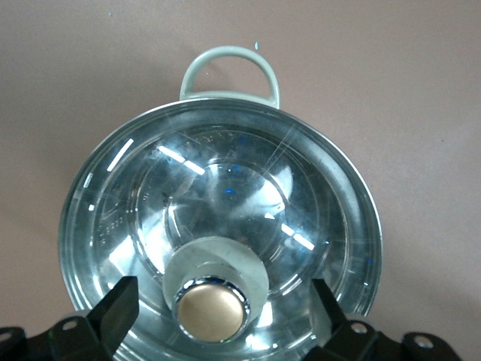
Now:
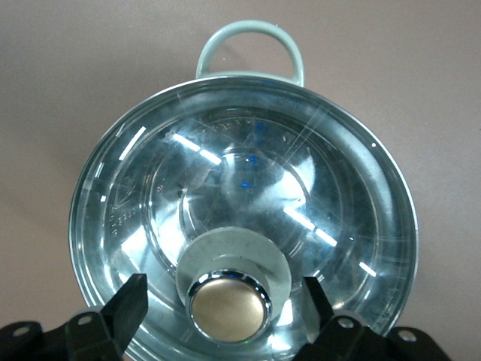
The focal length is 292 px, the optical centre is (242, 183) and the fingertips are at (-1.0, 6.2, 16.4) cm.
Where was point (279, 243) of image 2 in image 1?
[261, 248]
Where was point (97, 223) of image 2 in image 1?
[86, 232]
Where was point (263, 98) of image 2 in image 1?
[242, 117]
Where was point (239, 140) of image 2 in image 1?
[221, 151]
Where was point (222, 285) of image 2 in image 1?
[205, 290]
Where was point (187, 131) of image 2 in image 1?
[173, 144]
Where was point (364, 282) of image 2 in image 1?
[337, 284]
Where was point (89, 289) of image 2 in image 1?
[79, 297]
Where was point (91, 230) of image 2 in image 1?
[80, 239]
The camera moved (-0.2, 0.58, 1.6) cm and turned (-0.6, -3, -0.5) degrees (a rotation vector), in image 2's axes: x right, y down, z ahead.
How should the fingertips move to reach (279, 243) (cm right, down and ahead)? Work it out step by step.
Match in image 1: (261, 248)
Lens distortion: small
Without the rotation = (261, 248) rotated by (0.6, 3, 0.5) degrees = (276, 245)
Disparity in x = 276 - 279 = -3 px, too small to triangulate
Estimated depth ≈ 27.7 cm
Right of the camera = (x - centre x) × depth / focal length = (279 - 242) × 27.7 / 292 = 3.5 cm
Down from the camera = (y - centre y) × depth / focal length = (243 - 183) × 27.7 / 292 = 5.7 cm
From the fingertips = (right, down, depth) - fingertips = (3.5, 5.7, 27.7) - (-1.0, 6.2, 16.4) = (4.5, -0.5, 11.3) cm
Would the fingertips close on that exact spot? no
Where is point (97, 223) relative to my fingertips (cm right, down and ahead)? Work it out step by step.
Match in image 1: (86, 232)
Lens distortion: small
Without the rotation = (86, 232) rotated by (0.6, 3, 0.5) degrees = (105, 226)
Disparity in x = 105 - 97 = 8 px, too small to triangulate
Estimated depth ≈ 21.4 cm
Right of the camera = (x - centre x) × depth / focal length = (97 - 242) × 21.4 / 292 = -10.6 cm
Down from the camera = (y - centre y) × depth / focal length = (223 - 183) × 21.4 / 292 = 2.9 cm
From the fingertips = (right, down, depth) - fingertips = (-10.6, 2.9, 21.4) - (-1.0, 6.2, 16.4) = (-9.6, -3.3, 5.0) cm
Would the fingertips close on that exact spot? no
